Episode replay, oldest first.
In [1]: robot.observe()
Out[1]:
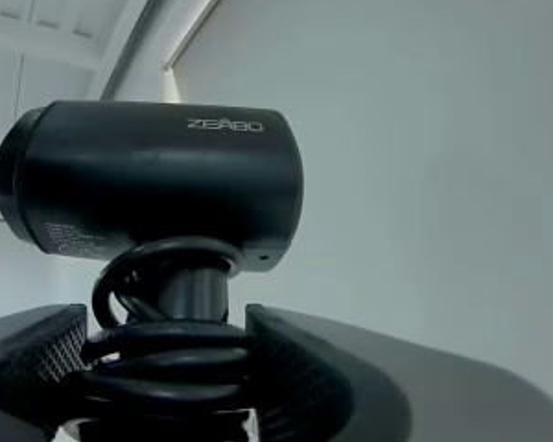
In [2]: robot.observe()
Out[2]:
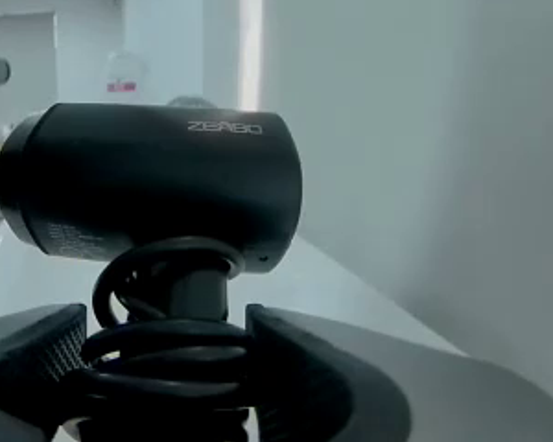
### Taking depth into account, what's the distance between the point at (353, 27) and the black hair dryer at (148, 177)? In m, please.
0.57 metres

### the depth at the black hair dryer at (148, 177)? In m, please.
0.10 metres

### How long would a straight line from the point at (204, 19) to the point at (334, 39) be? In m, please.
0.40 metres

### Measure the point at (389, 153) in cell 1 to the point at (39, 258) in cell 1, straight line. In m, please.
5.33 metres

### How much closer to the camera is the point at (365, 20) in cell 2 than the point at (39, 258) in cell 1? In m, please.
3.25 metres

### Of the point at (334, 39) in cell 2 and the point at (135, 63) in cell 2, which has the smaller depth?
the point at (334, 39) in cell 2

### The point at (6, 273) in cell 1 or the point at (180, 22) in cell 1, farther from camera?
the point at (6, 273) in cell 1

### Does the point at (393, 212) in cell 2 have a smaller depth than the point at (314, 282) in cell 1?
yes

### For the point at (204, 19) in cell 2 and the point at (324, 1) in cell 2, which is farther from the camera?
the point at (204, 19) in cell 2

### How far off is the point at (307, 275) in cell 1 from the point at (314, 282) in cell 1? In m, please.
0.03 metres

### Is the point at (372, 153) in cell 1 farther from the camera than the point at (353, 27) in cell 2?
yes

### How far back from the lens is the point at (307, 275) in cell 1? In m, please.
0.91 metres

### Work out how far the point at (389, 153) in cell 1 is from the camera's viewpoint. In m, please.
0.76 metres

